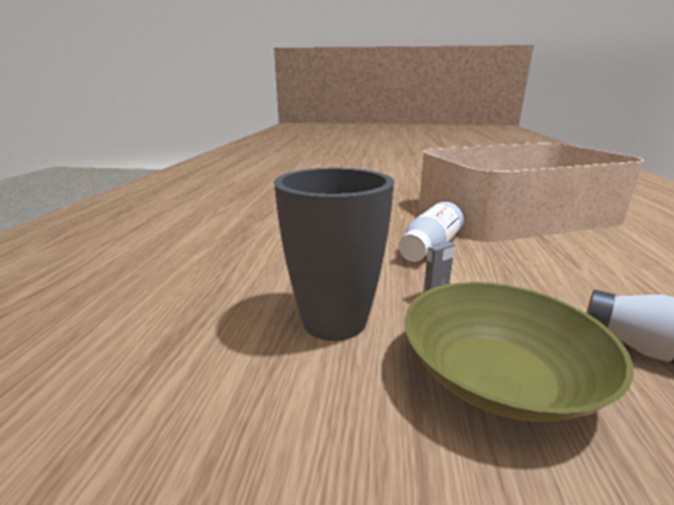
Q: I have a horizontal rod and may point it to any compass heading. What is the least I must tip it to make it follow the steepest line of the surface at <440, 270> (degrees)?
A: 90°.
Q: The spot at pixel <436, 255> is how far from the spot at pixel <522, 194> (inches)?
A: 7.8 inches.
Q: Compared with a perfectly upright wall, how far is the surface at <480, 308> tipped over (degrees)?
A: 39°.
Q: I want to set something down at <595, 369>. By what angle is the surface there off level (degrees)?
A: 52°.
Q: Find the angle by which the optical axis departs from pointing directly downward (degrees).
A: 66°.
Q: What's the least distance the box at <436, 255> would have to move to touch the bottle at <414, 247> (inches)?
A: 1.8 inches.
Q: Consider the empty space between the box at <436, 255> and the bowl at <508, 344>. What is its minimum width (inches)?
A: 1.1 inches.
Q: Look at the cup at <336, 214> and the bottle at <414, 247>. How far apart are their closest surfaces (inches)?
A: 3.6 inches.
